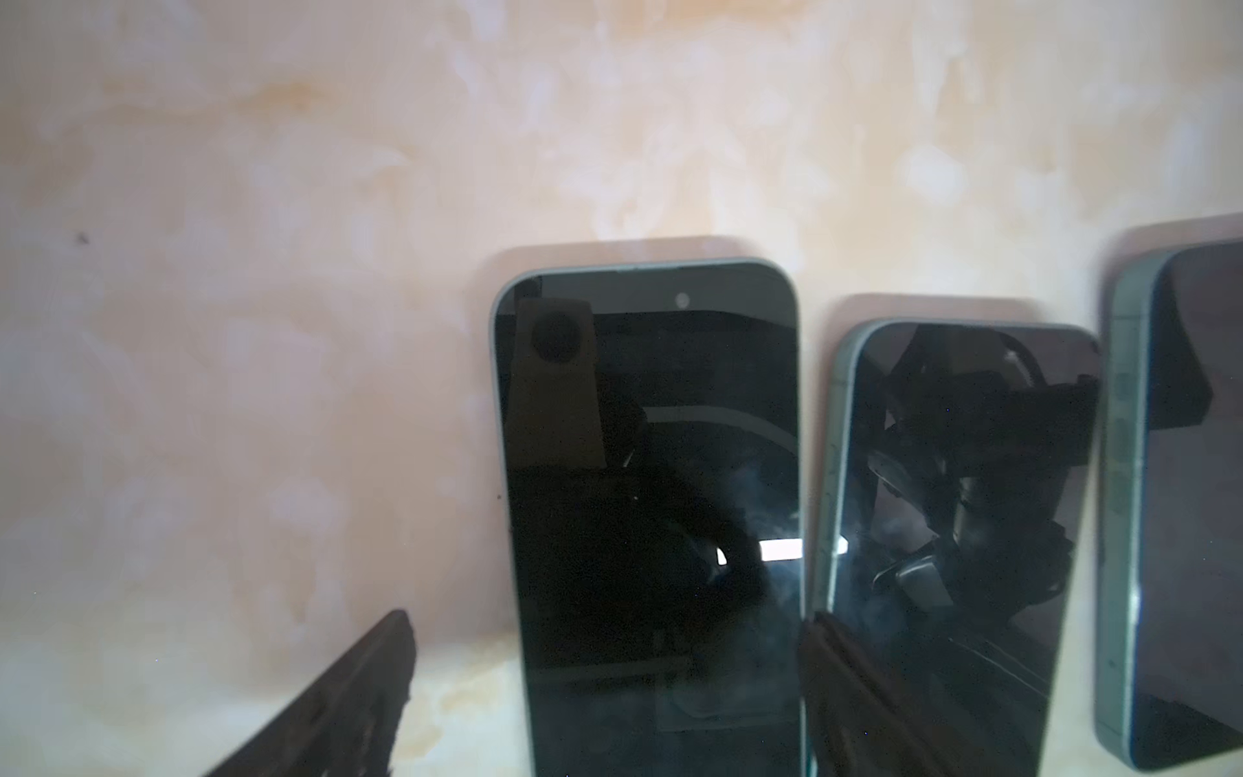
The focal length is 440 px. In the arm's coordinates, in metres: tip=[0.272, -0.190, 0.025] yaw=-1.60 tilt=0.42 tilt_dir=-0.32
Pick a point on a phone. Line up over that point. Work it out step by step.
Phone: pixel (649, 360)
Spot straight below the gripper: (595, 609)
Error right in the picture: about 0.012 m
Error up in the picture: about 0.056 m
Picture right, in the arm's axes = (cos(yaw), sin(yaw)) = (cos(-1.60), sin(-1.60)) = (-0.029, -1.000)
Picture up, in the arm's axes = (-sin(yaw), cos(yaw)) = (1.000, -0.029)
Move = error right * picture right + error up * picture up = 0.012 * (-0.029, -1.000) + 0.056 * (1.000, -0.029) = (0.056, -0.014) m
New position = tip + move = (0.272, -0.190) + (0.056, -0.014) = (0.328, -0.204) m
Length of the move = sqrt(0.056^2 + (-0.014)^2) = 0.058 m
Lined up already (within 0.02 m)? 0.058 >= 0.02, so no
